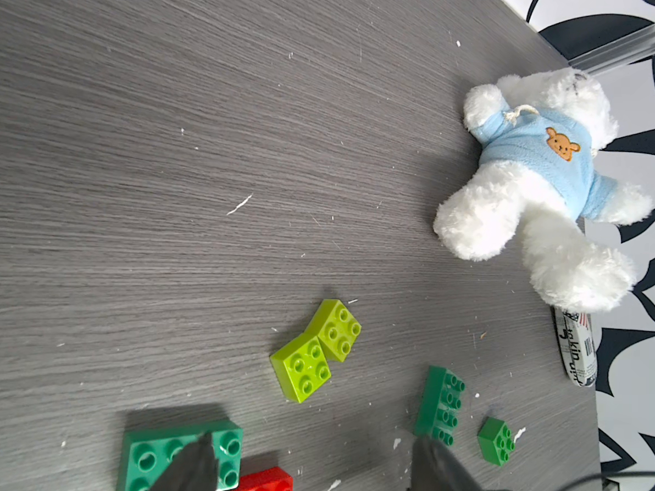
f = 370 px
The gripper is over the lime square brick seen at (299, 362) and must go to the orange bear-face badge seen at (559, 142). Which way across the image should it move, right or left?
right
If a pan meant to centre the orange bear-face badge seen at (559, 142) went the wrong way, which edge of the view would the orange bear-face badge seen at (559, 142) drift toward, left or right?
right
If someone said the orange bear-face badge seen at (559, 142) is nearer the camera than the lime square brick seen at (299, 362), would they be right or wrong?
wrong
Is the claim 'the orange bear-face badge seen at (559, 142) is nearer the camera than the lime square brick seen at (299, 362)' true?
no
